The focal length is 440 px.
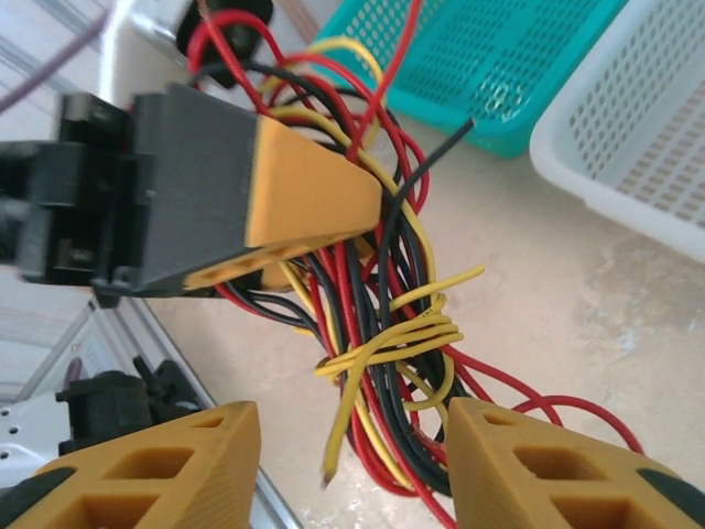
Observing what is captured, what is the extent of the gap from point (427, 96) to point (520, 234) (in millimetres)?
203

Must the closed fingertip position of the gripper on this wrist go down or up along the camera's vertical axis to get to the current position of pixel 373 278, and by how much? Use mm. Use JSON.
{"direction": "up", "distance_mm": 28}

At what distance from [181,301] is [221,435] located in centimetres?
54.7

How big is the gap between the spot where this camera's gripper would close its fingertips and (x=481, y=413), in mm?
27

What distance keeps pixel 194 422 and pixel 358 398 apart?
6.7 cm

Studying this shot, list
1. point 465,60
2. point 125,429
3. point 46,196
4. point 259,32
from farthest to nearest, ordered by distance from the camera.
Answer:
point 465,60, point 125,429, point 259,32, point 46,196

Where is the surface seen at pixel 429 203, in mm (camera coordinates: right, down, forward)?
(83, -61, 455)

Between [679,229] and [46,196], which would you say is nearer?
[46,196]

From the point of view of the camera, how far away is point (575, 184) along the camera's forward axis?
0.28m

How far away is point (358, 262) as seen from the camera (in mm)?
141

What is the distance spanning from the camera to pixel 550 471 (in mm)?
73

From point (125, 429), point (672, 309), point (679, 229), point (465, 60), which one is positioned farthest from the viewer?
point (465, 60)

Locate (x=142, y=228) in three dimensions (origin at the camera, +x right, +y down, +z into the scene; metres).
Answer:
(-0.063, -0.010, 0.131)

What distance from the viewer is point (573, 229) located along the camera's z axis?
378mm

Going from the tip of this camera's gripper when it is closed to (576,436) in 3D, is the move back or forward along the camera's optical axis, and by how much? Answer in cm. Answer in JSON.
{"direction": "back", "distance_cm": 2.1}

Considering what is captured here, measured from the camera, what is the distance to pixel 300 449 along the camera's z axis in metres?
0.43

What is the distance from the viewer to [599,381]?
0.33 metres

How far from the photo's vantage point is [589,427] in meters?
0.32

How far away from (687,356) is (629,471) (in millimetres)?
324

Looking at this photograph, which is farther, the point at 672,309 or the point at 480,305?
the point at 480,305

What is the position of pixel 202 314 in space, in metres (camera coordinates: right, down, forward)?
(-0.189, 0.067, 0.553)

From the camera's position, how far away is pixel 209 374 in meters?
0.51

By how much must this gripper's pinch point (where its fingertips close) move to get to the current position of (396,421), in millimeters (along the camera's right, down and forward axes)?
(13, 15, 39)

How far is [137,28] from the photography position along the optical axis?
0.496 feet

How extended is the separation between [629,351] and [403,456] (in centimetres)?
27.9

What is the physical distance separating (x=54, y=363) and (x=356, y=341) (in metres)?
0.71
